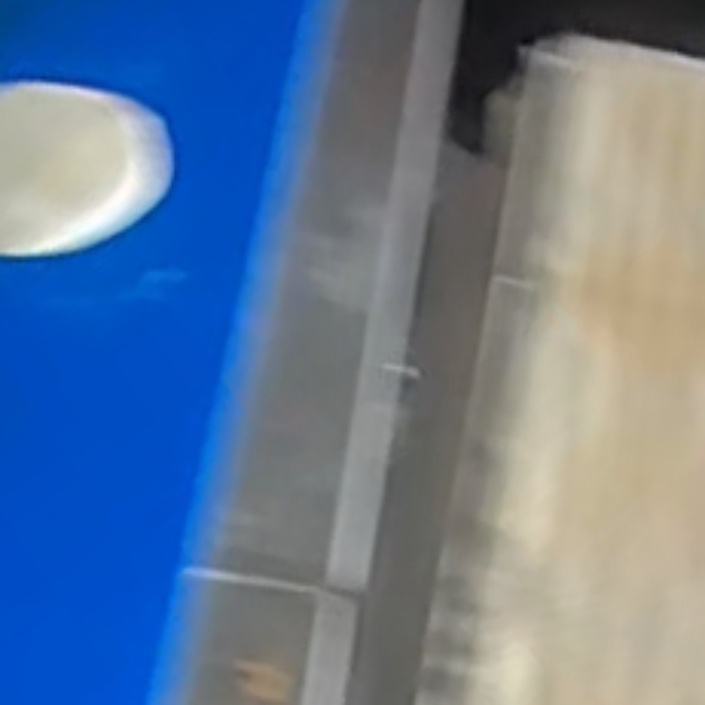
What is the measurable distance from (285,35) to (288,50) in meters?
0.01

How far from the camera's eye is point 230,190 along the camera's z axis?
2.277 ft

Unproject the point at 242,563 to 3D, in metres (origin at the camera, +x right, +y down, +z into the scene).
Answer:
(-0.038, 0.073, 0.586)

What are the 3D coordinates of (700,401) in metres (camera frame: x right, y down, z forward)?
(0.130, 0.019, 0.642)

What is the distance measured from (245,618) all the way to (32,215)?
197 millimetres

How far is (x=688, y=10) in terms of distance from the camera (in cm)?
120.4

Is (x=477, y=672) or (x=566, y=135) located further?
(x=566, y=135)

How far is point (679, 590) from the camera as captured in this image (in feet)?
1.93

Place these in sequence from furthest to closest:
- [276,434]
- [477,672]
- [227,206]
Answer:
[227,206], [276,434], [477,672]

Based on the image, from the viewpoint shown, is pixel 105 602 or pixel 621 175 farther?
pixel 621 175

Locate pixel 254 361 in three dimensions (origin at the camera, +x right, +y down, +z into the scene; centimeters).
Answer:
(-3.7, 0.4, 64.2)

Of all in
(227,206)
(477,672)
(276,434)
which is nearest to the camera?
(477,672)

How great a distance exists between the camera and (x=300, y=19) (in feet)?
2.49

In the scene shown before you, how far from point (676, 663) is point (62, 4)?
0.39 m

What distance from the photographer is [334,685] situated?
561 mm

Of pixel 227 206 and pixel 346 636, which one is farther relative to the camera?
pixel 227 206

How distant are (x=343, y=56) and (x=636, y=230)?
15.0 cm

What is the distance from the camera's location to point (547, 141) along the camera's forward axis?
735mm

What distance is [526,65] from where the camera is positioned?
0.80 m

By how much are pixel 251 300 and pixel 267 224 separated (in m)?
0.04

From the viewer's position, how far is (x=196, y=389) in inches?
24.62

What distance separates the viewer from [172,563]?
22.92 inches

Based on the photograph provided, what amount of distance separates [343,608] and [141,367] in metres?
0.12
